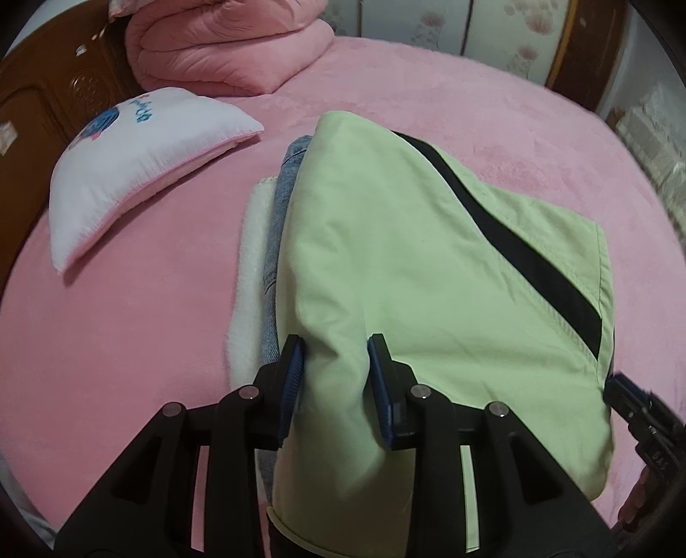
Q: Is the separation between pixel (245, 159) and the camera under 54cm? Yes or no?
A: Yes
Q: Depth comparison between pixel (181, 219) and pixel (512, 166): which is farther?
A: That's pixel (512, 166).
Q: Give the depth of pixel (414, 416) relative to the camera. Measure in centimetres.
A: 7.1cm or so.
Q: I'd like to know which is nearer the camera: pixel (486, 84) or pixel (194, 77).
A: Pixel (194, 77) is closer.
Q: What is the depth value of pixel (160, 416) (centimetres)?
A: Pixel (160, 416) sits about 6.2cm away.
